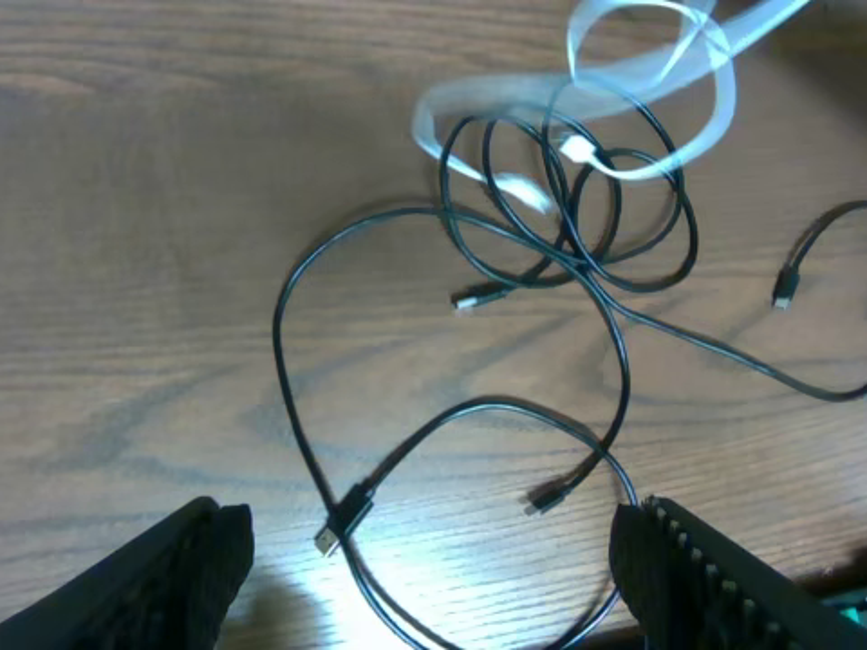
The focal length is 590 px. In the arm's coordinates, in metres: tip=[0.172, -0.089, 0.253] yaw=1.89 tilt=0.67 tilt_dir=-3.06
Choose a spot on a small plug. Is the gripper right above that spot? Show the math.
Small plug: at (351, 511)
Spot straight below the gripper: (348, 464)
Gap right in the picture: about 0.003 m
Gap up in the picture: about -0.027 m
Picture right, in the arm's axes = (cos(yaw), sin(yaw)) = (cos(1.89), sin(1.89)) = (-0.314, 0.949)
Picture up, in the arm's axes = (-sin(yaw), cos(yaw)) = (-0.949, -0.314)
Move = gap right * picture right + gap up * picture up = 0.003 * (-0.314, 0.949) + (-0.027) * (-0.949, -0.314) = (0.025, 0.011) m
New position = tip + move = (0.172, -0.089) + (0.025, 0.011) = (0.197, -0.078) m
Length of the move = sqrt(0.025^2 + 0.011^2) = 0.027 m
Lined up (within 0.02 m)? 0.027 >= 0.02, so no
